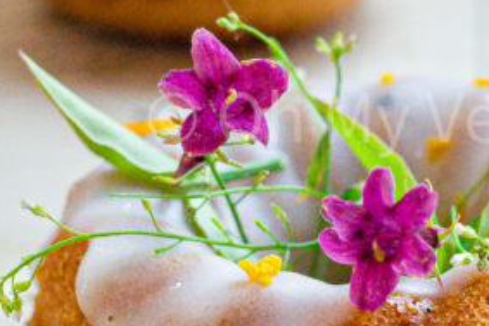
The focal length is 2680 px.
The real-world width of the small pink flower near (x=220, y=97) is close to 15 millimetres.
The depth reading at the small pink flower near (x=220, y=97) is 290 millimetres.
